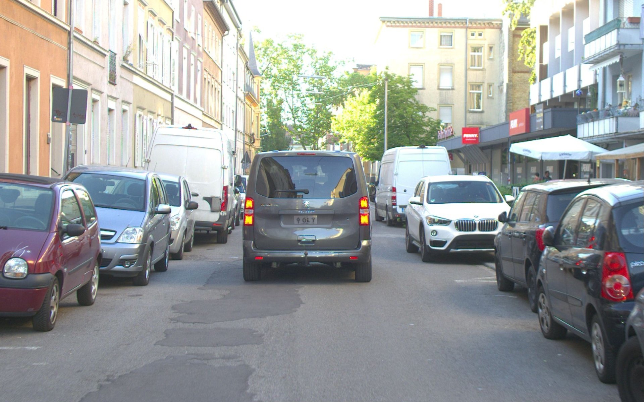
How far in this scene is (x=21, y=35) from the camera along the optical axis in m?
23.5

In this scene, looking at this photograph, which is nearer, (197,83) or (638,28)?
(638,28)

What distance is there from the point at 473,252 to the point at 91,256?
9.97m

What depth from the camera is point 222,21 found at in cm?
6692

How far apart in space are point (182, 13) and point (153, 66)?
873 cm

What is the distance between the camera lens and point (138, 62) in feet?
124

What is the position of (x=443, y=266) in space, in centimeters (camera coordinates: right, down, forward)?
(217, 122, 2017)

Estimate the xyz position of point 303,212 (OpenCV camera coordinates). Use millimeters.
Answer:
(-222, 214, 15590)

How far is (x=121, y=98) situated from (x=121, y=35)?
2083mm

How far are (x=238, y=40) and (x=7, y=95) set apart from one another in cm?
5664

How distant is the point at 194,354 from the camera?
988cm

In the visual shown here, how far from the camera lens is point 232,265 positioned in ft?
67.6

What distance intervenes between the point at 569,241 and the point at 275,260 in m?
5.79

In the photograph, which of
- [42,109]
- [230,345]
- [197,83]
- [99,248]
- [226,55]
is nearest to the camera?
[230,345]

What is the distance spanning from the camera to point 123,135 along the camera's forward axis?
35.5 m

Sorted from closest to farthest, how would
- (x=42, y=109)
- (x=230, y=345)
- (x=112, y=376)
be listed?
(x=112, y=376)
(x=230, y=345)
(x=42, y=109)

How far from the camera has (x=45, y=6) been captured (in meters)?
25.6

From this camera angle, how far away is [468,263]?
69.7 feet

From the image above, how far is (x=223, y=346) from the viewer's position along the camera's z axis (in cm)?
1050

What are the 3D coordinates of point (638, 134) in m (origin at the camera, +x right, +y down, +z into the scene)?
(9.84, -1.91, 35.53)

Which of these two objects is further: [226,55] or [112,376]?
[226,55]

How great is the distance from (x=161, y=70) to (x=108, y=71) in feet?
35.0
